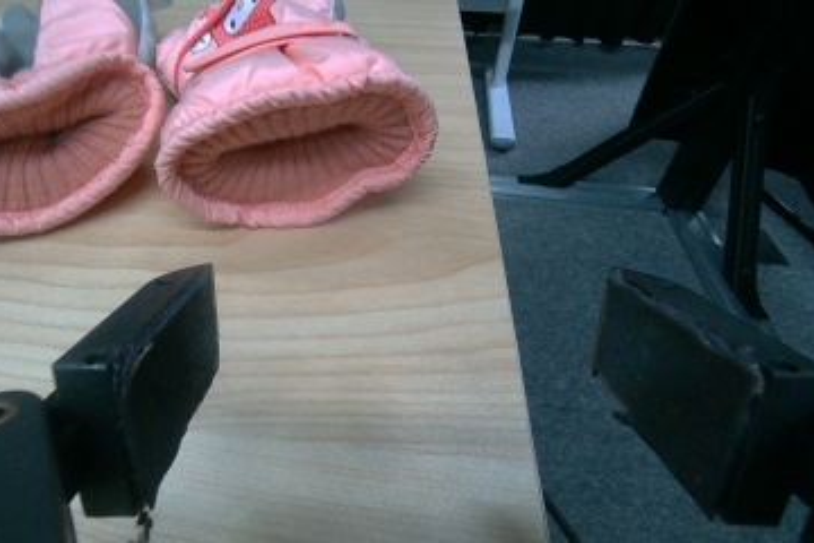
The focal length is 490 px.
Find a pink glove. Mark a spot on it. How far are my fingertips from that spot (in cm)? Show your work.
Where the fingertips would meet: pixel (395, 299), depth: about 11.2 cm
Pink glove: pixel (299, 130), depth: about 16.7 cm
Forward = object depth - fingertip depth = 16.7 - 11.2 = 5.5 cm
Right of the fingertips: about -2.8 cm
Down from the fingertips: about -5.4 cm
Total distance = sqrt(forward^2 + right^2 + down^2) = sqrt(5.5^2 + (-2.8)^2 + (-5.4)^2) = 8.2 cm
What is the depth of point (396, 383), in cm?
14.2
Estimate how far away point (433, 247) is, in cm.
18.4
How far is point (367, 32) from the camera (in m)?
0.344
